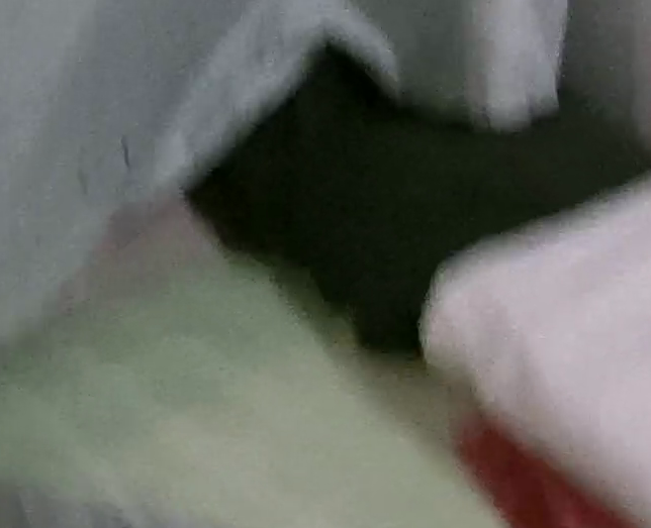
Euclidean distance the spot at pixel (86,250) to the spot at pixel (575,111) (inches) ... 11.3
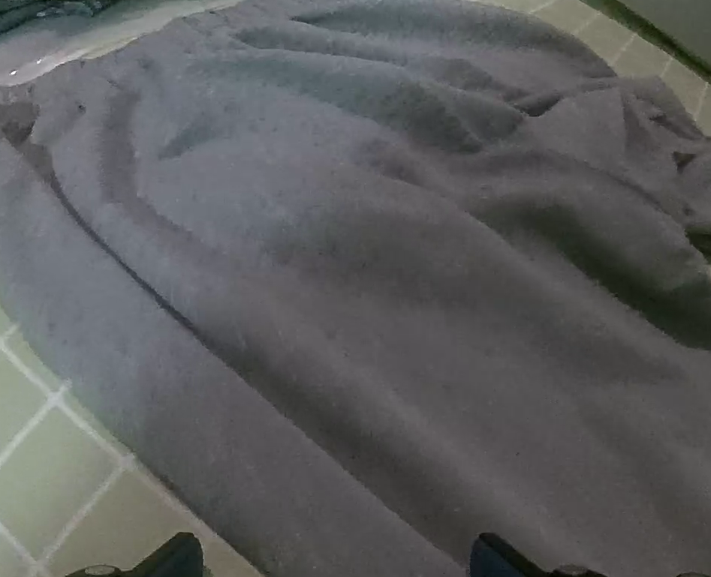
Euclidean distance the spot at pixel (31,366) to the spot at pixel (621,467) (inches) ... 8.6
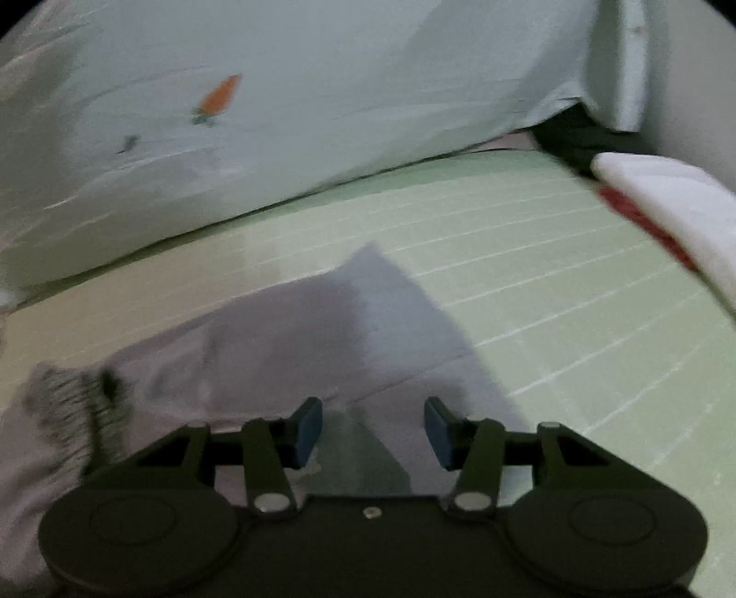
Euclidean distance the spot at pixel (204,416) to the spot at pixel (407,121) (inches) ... 16.2
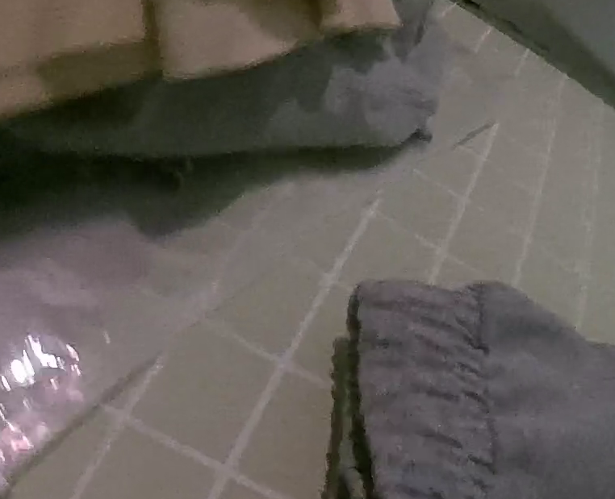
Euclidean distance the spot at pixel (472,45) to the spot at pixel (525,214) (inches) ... 7.8
